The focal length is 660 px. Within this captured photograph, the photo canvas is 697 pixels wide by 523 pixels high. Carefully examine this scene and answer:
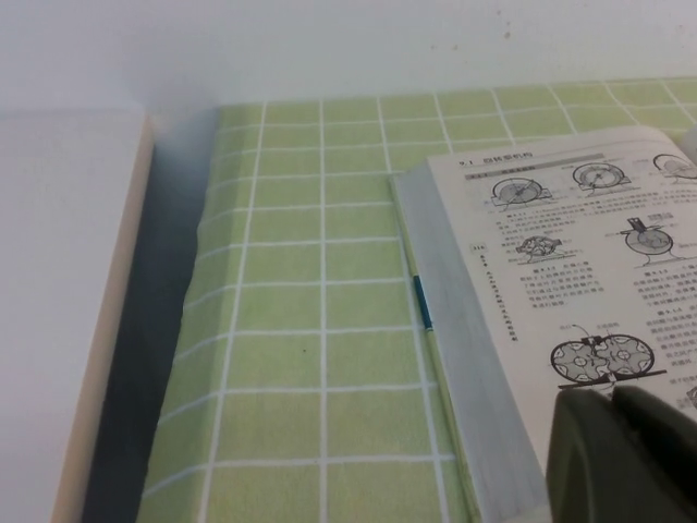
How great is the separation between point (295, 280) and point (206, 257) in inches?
2.66

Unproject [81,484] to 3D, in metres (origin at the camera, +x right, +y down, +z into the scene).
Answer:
(-0.126, 0.102, 0.316)

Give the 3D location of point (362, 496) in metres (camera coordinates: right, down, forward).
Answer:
(0.007, 0.095, 0.277)

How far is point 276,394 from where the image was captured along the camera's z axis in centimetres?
32.2

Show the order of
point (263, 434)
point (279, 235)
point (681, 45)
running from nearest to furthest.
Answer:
point (263, 434) < point (279, 235) < point (681, 45)

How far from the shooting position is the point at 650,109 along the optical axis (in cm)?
54.5

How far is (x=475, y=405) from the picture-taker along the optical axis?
0.968ft

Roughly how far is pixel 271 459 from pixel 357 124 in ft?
1.092

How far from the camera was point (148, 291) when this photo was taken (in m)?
0.731

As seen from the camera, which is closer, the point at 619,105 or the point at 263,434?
the point at 263,434

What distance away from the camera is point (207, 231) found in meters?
0.447

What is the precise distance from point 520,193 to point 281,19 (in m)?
0.260

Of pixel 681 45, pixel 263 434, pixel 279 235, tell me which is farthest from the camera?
pixel 681 45

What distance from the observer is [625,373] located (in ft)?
0.964

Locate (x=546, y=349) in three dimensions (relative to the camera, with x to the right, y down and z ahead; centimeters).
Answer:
(9.4, 3.7, 31.0)

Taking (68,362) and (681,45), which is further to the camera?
(681,45)

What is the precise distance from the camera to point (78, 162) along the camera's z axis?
524 mm

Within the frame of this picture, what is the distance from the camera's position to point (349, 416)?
310 mm

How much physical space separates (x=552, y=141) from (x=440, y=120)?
0.115 metres

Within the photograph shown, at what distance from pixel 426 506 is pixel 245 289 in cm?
17.1

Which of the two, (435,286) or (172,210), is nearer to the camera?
(435,286)

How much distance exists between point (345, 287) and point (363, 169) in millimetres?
139

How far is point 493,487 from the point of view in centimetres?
26.4
